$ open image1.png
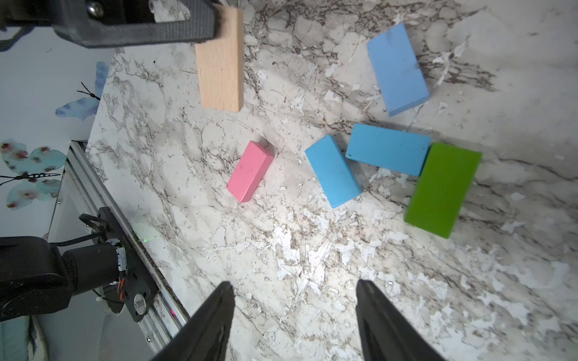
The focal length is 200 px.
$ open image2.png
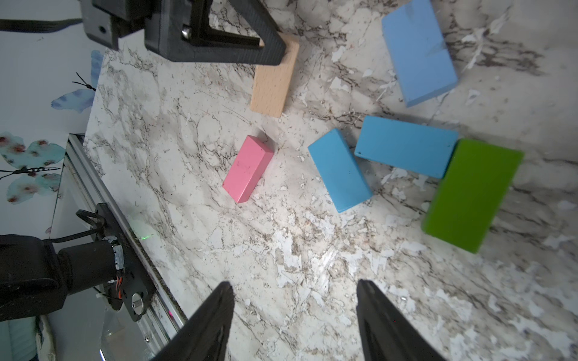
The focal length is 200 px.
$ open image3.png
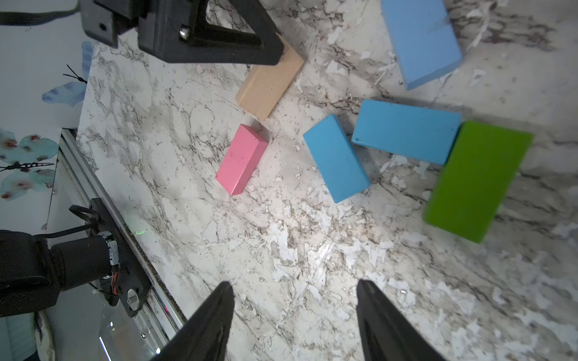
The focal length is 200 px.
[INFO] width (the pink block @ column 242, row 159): 3.2 cm
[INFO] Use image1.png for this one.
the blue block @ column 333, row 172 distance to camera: 18.3 cm
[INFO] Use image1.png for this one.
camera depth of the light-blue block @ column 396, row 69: 16.1 cm
